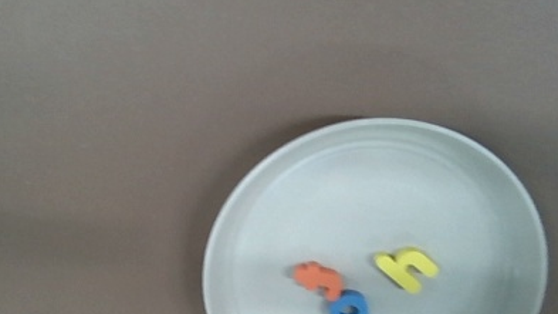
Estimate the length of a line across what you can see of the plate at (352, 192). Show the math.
Actual span ≈ 19.6 cm
Opposite edges: (204, 290), (545, 252)
Apparent span = √((545 − 204)² + (290 − 252)²) = 343 px
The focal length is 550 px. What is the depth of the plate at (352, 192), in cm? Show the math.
Distance = focal length × actual span ÷ apparent span = 550 × 19.6 ÷ 343 = 31.4 cm
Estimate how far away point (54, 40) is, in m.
0.309
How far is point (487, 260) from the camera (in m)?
0.328
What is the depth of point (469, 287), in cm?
33.6
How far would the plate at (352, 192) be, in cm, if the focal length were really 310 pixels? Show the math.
Distance = focal length × actual span ÷ apparent span = 310 × 19.6 ÷ 343 = 17.7 cm
